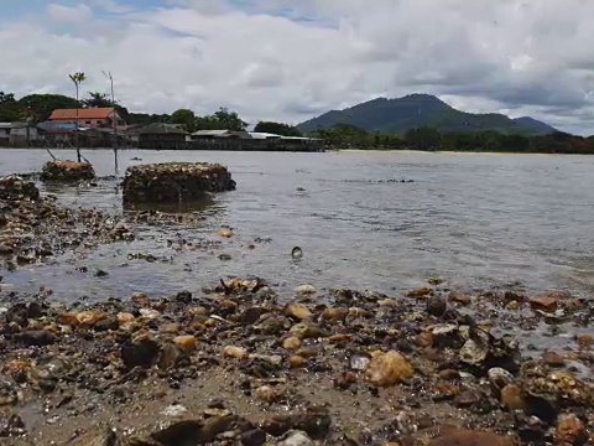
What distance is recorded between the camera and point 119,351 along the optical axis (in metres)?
7.36

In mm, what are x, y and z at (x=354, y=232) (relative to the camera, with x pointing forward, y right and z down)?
(20675, 1921, 309)

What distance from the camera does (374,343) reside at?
7.77m

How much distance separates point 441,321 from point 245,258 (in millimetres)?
6679

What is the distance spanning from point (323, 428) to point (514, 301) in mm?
6117

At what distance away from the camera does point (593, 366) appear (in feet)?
23.9

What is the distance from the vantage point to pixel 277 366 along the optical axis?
6.98 meters

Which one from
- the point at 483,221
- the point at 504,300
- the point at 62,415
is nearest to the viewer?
the point at 62,415

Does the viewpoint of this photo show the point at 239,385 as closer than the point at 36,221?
Yes

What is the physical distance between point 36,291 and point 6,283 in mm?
873

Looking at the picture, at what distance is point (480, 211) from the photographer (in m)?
29.2

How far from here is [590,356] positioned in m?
7.64

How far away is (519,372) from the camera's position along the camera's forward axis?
6.74 m

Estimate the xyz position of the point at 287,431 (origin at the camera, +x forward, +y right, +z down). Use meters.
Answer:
(5.38, -0.08, 1.80)

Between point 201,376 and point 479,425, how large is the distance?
2.92 m

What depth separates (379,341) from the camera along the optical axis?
309 inches

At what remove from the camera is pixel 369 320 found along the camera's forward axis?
9126mm

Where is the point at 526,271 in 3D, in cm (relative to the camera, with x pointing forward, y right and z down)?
(1399, 525, 112)

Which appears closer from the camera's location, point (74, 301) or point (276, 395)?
point (276, 395)

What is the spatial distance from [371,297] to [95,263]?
6.17 meters

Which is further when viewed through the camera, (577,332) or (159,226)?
(159,226)

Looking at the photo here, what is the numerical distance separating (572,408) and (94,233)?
1412 cm

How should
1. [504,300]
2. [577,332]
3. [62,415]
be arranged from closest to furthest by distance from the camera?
[62,415]
[577,332]
[504,300]
